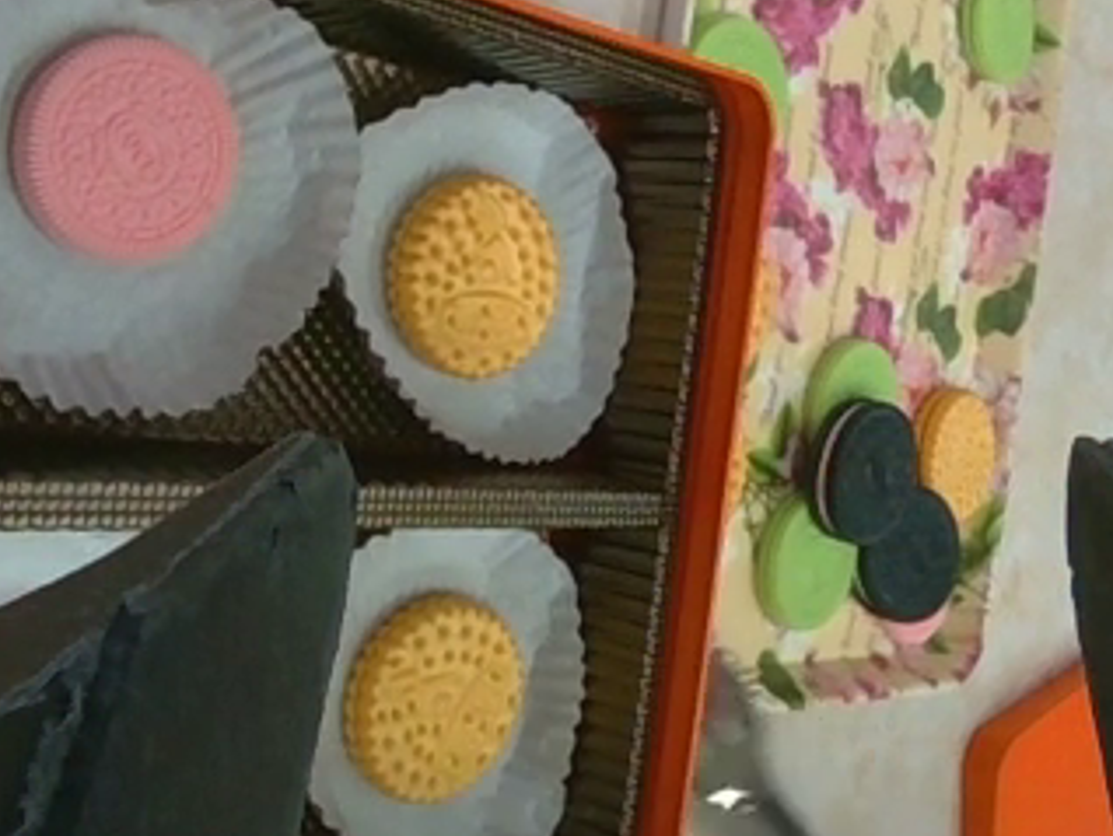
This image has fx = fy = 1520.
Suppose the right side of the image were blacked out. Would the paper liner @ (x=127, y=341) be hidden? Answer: no
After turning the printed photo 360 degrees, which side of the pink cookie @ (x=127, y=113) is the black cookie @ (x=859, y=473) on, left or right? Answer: right
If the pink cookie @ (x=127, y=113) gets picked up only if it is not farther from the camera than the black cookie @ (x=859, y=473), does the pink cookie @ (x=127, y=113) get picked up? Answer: yes
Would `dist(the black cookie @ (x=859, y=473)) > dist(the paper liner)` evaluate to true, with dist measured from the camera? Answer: yes
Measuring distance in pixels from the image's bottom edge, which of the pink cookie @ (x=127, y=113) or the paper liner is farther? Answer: the pink cookie
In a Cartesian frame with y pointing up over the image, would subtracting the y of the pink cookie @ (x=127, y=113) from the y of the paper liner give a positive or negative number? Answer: negative
